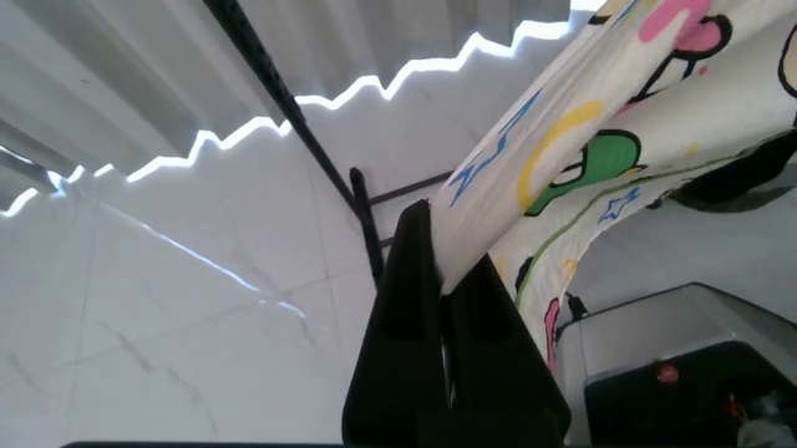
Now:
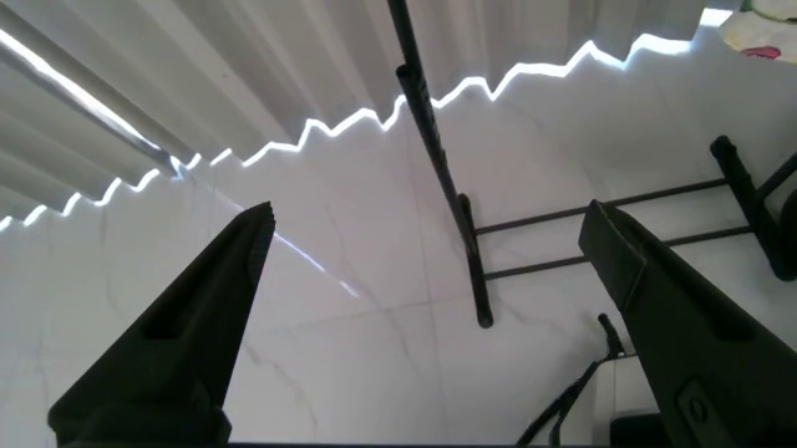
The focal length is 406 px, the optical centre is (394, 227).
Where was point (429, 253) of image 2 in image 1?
[329, 236]
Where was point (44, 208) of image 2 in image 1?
out of view
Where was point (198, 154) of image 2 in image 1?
[80, 167]
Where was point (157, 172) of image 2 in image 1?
[34, 192]
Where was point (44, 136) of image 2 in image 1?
out of view
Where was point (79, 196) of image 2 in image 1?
out of view
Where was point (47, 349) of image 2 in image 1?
out of view
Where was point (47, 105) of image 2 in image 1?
out of view
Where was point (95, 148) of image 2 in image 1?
out of view
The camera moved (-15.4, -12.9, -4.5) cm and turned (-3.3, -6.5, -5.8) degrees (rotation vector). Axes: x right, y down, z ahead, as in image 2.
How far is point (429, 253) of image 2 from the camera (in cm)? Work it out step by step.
Match in image 1: (329, 236)
Lens distortion: small
Without the rotation = (329, 236) rotated by (3.3, 6.5, 5.8) degrees = (376, 208)
Parallax in x = 376 − 429 = -53 px
Pixels from centre = 376 − 394 = -18 px
Depth = (focal length × move right − pixels from centre × move ahead) ÷ parallax = (406 × (-15.4) − (-18) × (-4.5)) ÷ (-53) = (-6252.4 − 81) ÷ (-53) = -6333.4 ÷ (-53) = 119.5 cm
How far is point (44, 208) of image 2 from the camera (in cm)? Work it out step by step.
Match in image 1: out of view, so can't triangulate
Estimated depth ≈ 169.0 cm
